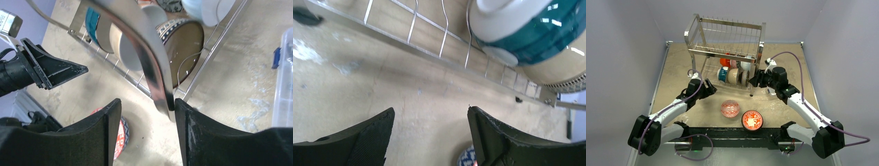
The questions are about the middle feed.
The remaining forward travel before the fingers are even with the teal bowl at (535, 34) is 3.5 cm.
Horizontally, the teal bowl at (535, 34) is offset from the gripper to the right.
